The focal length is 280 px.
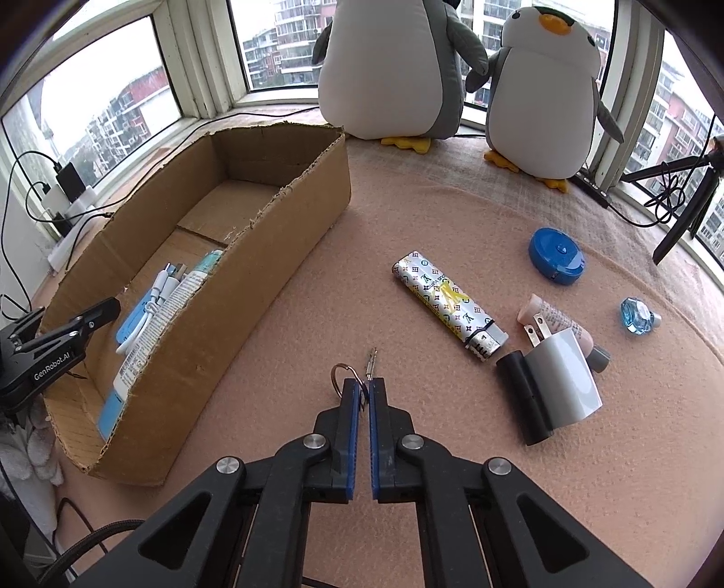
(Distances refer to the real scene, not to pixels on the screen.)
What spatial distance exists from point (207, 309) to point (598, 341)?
240mm

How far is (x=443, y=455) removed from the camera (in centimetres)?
7.1

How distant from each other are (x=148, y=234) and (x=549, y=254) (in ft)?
1.112

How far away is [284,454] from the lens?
0.071 m

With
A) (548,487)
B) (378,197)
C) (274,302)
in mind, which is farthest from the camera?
(378,197)

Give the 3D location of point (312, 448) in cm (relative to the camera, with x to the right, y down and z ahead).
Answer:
(-1.5, 3.9, 7.4)

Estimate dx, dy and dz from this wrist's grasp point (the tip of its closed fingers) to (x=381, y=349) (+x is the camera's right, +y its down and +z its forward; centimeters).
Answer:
(0.9, -1.7, 2.6)

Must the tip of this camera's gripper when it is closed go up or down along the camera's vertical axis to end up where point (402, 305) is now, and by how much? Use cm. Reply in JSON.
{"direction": "up", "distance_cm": 4.2}

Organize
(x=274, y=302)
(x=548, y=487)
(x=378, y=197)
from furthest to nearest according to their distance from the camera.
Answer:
(x=378, y=197), (x=274, y=302), (x=548, y=487)

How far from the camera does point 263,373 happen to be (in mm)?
151

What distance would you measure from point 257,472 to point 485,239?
0.204 m

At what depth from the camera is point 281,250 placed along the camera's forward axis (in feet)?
0.493

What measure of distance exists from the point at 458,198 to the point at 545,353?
0.515 ft

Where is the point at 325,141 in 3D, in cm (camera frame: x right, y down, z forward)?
(-2.9, -12.8, 17.7)

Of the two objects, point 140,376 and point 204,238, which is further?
point 204,238

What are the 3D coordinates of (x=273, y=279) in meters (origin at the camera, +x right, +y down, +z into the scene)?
(-0.053, -0.020, 0.156)

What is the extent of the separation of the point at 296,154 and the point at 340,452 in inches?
8.52

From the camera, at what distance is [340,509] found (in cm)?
11.3

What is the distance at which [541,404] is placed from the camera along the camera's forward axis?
11.8cm

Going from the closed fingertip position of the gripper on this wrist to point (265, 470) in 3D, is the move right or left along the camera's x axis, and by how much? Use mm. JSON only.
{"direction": "left", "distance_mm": 29}

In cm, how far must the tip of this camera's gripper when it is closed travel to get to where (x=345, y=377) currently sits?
2.2

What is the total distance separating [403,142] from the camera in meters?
0.266

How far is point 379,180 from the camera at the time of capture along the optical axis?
23.5cm

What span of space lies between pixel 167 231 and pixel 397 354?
0.792 feet

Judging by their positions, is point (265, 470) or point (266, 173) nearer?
point (265, 470)

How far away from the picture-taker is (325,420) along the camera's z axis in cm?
9.2

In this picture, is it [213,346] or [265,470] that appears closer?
[265,470]
